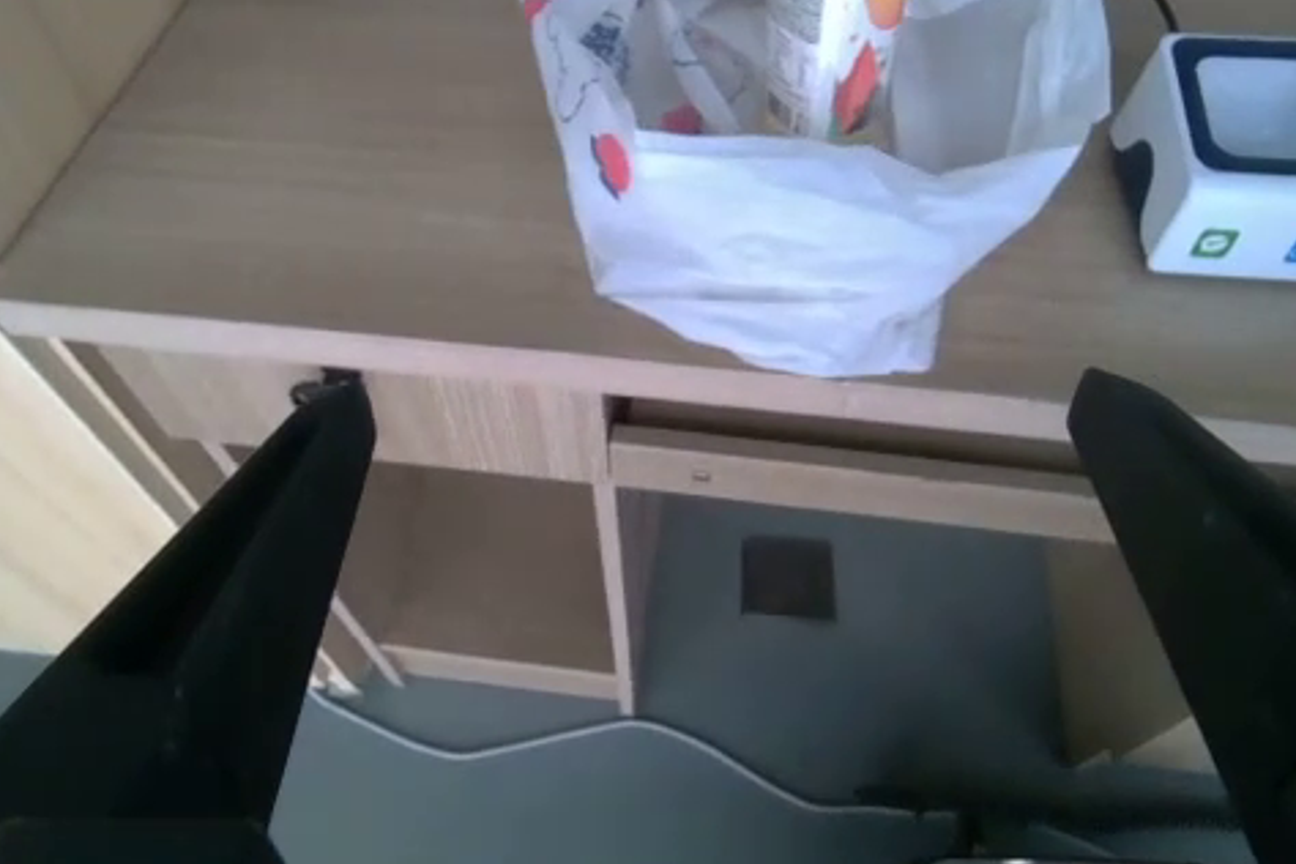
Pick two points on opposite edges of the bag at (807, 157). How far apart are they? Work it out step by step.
True size ≈ 22.9 cm
Endpoints: (564, 157), (1075, 157)
Apparent size = 1075 - 564 = 511 px
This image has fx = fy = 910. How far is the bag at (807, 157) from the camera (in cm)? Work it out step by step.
Distance = focal length · true size / apparent size = 910 · 22.9 / 511 = 40.8 cm
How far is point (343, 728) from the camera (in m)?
1.056
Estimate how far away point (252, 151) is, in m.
0.518
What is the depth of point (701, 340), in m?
0.421
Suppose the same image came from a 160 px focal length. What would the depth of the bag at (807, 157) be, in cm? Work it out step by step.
Distance = focal length · true size / apparent size = 160 · 22.9 / 511 = 7.2 cm
